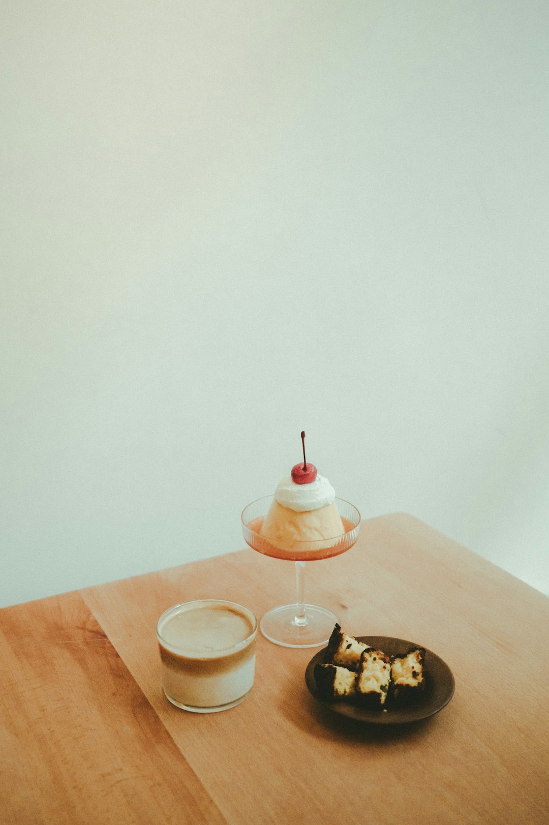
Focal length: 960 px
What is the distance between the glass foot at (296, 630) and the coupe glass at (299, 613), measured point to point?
1.8 cm.
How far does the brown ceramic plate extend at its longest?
11.9 cm.
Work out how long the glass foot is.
7.0 cm.
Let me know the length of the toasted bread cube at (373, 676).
4.4 cm.
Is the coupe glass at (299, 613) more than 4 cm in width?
Yes.
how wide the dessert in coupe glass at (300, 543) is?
10.0 cm.
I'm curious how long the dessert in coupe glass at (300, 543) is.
20.3 cm.
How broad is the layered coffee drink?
9.3 cm.
